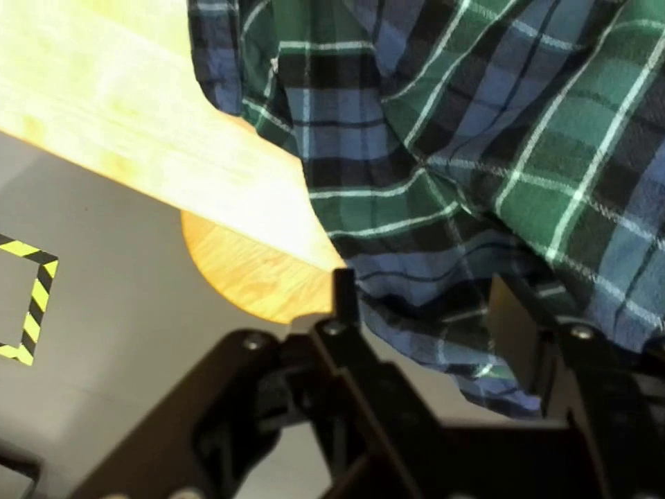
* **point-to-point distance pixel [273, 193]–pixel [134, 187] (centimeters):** 9.7
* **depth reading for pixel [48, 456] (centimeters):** 199.6
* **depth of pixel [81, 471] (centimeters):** 202.4
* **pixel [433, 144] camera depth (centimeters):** 28.2
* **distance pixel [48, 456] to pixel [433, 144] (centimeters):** 224.7
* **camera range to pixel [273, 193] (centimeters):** 34.9
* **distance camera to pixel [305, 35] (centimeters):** 27.3
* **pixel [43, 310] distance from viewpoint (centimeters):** 167.6
